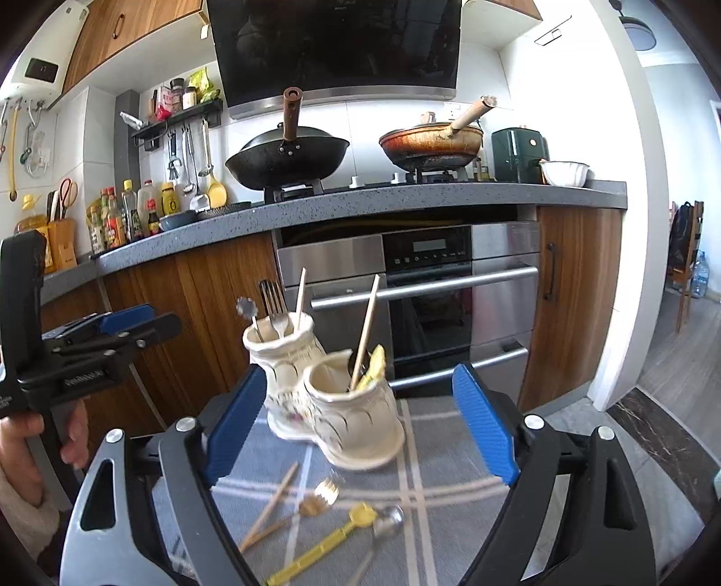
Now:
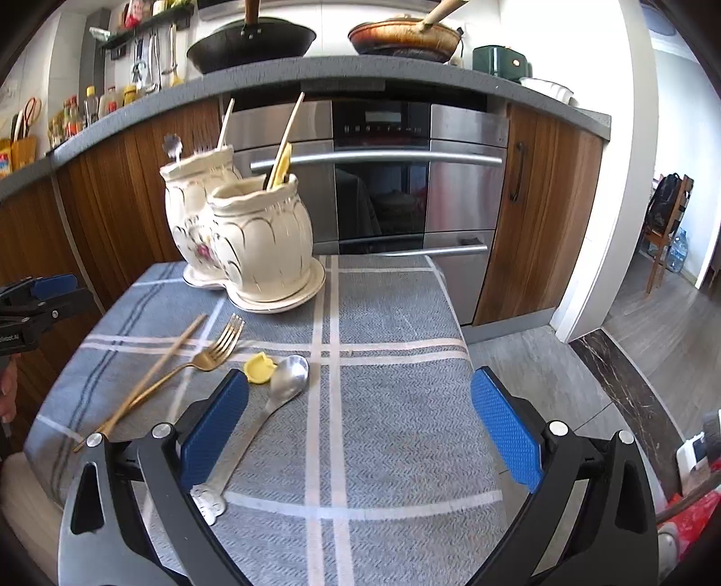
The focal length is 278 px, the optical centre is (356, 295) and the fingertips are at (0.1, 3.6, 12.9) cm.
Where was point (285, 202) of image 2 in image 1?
[379, 392]
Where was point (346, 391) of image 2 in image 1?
[432, 525]
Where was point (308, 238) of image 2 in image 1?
[394, 410]
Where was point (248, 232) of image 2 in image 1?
[350, 421]
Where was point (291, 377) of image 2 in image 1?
[391, 522]
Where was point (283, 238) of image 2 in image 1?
[378, 420]
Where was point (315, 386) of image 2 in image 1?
[408, 524]
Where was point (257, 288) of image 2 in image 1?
[353, 452]
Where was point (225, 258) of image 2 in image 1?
[326, 435]
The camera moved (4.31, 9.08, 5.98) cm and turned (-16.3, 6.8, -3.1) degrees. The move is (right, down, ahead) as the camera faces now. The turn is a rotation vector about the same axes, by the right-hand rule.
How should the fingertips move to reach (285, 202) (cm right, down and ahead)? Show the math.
Match in image 1: (379, 392)
Lens distortion: too large to triangulate
Estimated depth: about 20.6 cm
Right of the camera: about -5.6 cm
Down from the camera: about -7.3 cm
Offset = (right, down, depth) - fingertips = (-5.6, -7.3, 20.6) - (0.1, 3.6, 12.9) = (-5.7, -10.9, 7.7) cm
Would the fingertips close on that exact spot? no
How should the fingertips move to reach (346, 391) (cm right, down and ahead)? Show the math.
Match in image 1: (432, 525)
Lens distortion: too large to triangulate
Estimated depth: about 18.8 cm
Right of the camera: about -0.7 cm
Down from the camera: about 6.8 cm
Offset = (right, down, depth) - fingertips = (-0.7, 6.8, 18.8) - (0.1, 3.6, 12.9) = (-0.8, 3.2, 5.9) cm
Would the fingertips close on that exact spot? no
